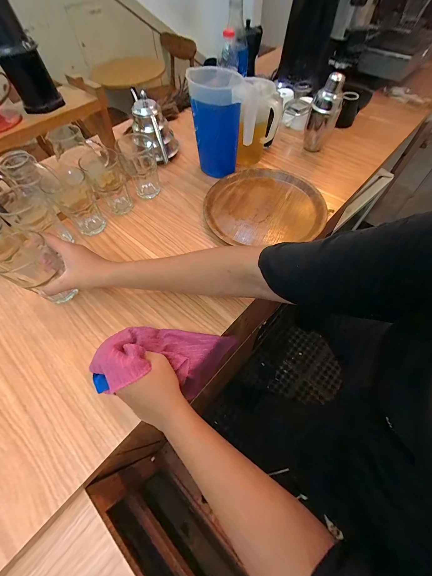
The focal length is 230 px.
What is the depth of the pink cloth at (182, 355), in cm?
37.8
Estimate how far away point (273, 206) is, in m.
0.576
